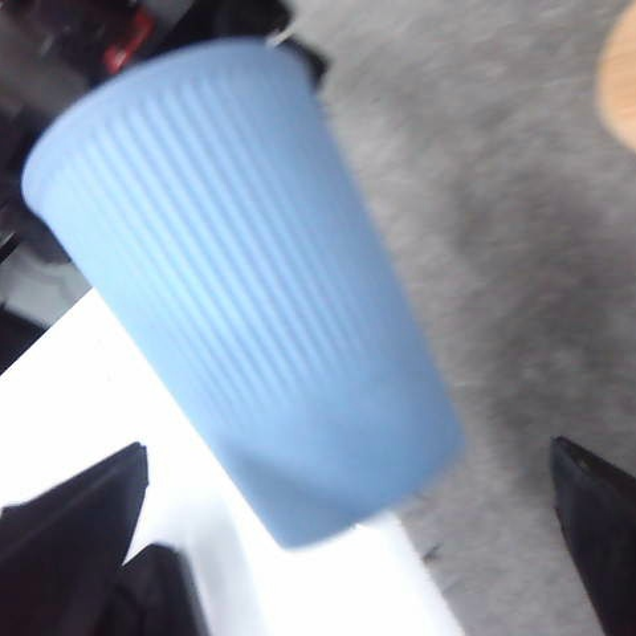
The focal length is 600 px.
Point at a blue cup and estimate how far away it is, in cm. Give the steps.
Position in the image: (192, 184)
Endpoints: (134, 69), (359, 520)
Apparent size = √((359 - 134)² + (520 - 69)²) = 504 px
Physical size ≈ 9.3 cm
Distance from the camera = focal length × physical size / apparent size = 600 × 9.3 / 504 = 11.1 cm
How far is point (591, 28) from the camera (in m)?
0.355
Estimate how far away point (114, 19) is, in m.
0.209
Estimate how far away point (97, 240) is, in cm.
11.0
